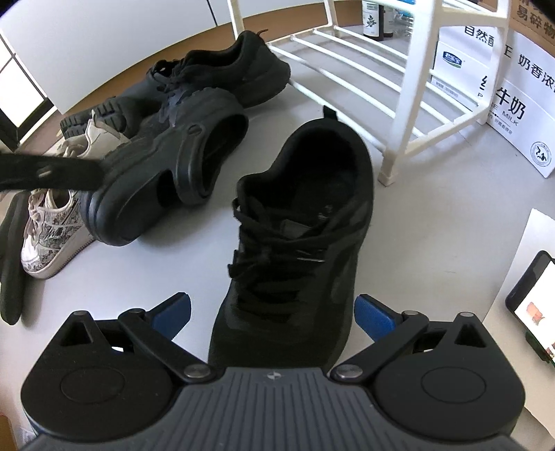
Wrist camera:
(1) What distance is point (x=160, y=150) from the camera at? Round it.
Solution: 24 cm
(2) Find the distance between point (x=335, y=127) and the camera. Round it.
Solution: 19 cm
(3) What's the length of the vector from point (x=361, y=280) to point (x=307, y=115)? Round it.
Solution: 22 cm
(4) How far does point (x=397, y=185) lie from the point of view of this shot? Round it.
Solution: 25 cm
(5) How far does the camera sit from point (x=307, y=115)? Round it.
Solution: 32 cm
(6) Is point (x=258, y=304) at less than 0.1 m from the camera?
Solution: no
